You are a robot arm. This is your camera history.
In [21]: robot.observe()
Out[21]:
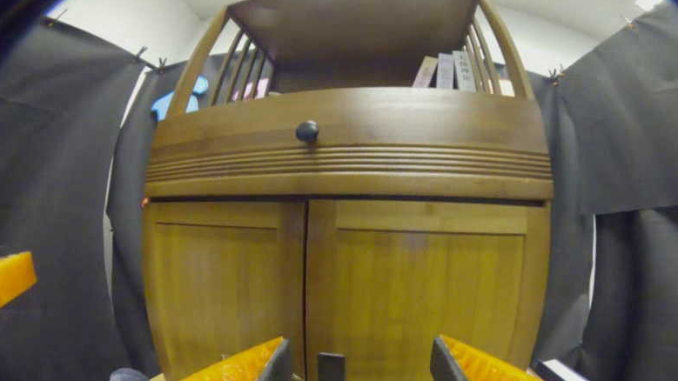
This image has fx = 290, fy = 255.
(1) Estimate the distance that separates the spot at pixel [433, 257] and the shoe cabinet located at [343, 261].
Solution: around 9.2 centimeters
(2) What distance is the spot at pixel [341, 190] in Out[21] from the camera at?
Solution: around 28.4 centimeters
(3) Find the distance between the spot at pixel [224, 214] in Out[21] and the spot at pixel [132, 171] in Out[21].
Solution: around 77.8 centimeters
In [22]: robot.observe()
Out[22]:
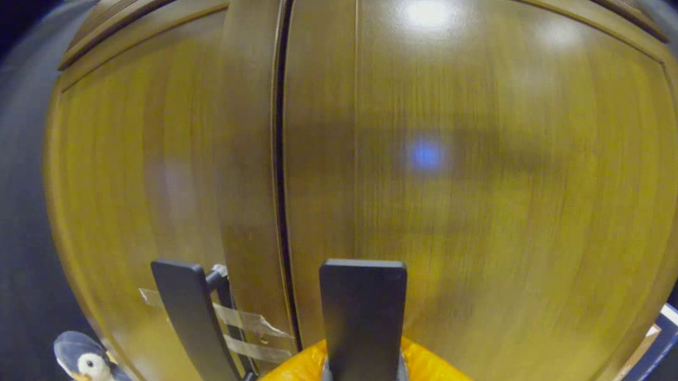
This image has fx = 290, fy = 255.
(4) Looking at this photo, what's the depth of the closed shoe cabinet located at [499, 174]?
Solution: around 10.6 centimeters
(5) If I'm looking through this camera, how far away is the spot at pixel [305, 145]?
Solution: around 11.9 centimeters
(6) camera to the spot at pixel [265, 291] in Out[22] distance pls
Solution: around 13.8 centimeters
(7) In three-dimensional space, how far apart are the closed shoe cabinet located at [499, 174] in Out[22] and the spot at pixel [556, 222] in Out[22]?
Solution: around 4.2 centimeters
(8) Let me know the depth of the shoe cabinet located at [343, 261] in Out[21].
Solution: around 27.4 centimeters
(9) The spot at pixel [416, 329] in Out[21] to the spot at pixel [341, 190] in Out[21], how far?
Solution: around 18.0 centimeters
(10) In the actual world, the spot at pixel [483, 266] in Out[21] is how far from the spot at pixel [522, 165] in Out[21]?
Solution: around 13.2 centimeters
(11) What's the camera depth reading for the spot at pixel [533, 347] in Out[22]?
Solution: around 11.7 centimeters
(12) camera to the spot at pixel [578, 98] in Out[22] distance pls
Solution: around 9.0 centimeters
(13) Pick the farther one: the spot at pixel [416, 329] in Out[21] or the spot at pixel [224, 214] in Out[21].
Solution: the spot at pixel [224, 214] in Out[21]
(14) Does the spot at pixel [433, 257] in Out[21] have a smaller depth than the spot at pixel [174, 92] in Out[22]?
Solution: no
